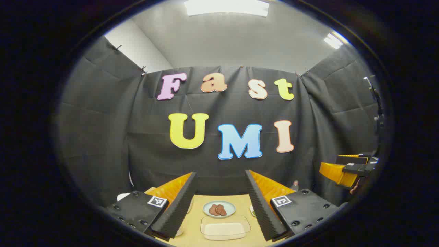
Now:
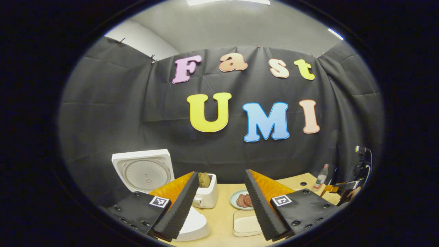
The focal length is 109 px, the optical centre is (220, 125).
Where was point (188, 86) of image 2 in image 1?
[171, 104]
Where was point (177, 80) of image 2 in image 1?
[162, 97]
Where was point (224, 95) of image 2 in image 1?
[202, 116]
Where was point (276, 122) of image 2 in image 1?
[249, 143]
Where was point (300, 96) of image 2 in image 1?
[276, 116]
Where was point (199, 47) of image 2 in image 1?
[188, 63]
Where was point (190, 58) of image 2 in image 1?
[176, 75]
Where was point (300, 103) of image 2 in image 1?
[275, 123]
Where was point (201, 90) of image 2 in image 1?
[182, 108]
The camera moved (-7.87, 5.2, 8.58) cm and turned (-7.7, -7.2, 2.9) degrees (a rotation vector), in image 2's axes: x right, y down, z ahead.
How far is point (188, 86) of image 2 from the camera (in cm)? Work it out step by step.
In image 1: (171, 104)
Lens distortion: too large to triangulate
Depth: about 88.0 cm
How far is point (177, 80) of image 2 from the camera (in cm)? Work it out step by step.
In image 1: (162, 97)
Lens distortion: too large to triangulate
Depth: about 90.2 cm
